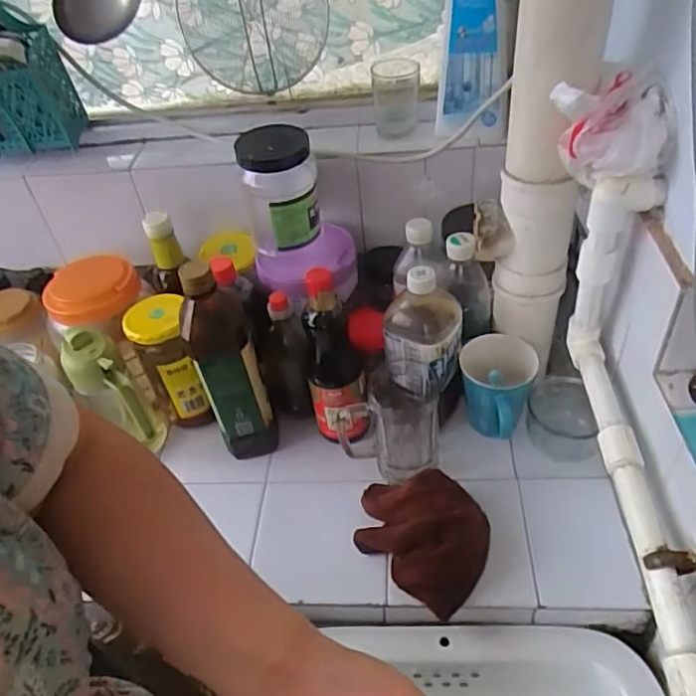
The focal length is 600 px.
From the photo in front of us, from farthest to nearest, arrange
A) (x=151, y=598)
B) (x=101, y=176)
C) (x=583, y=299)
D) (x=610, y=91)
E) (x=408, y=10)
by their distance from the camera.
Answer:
1. (x=101, y=176)
2. (x=408, y=10)
3. (x=583, y=299)
4. (x=610, y=91)
5. (x=151, y=598)

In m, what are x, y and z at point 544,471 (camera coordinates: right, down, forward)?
(0.228, 0.144, 0.693)

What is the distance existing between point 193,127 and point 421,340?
1.419ft

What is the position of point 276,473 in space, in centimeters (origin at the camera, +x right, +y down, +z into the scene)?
(-8.8, 15.5, 73.8)

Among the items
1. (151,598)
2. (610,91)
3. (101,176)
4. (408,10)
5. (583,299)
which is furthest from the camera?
(101,176)

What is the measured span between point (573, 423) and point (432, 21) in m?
0.507

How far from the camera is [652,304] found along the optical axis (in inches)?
23.52

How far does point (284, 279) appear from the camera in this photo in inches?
28.39

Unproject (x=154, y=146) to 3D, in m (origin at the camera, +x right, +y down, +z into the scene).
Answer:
(-0.266, -0.277, 0.821)

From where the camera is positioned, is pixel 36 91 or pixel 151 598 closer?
pixel 151 598

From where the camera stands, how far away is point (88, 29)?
26.10 inches

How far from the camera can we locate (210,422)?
797 millimetres

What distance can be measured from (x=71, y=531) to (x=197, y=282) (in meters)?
0.313

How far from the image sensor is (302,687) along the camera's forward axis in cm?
34.2

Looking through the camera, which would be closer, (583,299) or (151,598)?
(151,598)

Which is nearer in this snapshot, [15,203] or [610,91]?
[610,91]

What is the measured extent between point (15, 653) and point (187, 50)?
70.4cm

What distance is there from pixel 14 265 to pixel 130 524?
0.681 metres

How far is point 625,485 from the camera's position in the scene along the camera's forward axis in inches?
21.26

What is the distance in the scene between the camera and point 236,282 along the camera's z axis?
735mm

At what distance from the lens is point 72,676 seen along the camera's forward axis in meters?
0.314

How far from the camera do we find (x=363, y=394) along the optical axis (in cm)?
70.7

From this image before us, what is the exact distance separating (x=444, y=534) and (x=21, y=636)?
41.1 centimetres
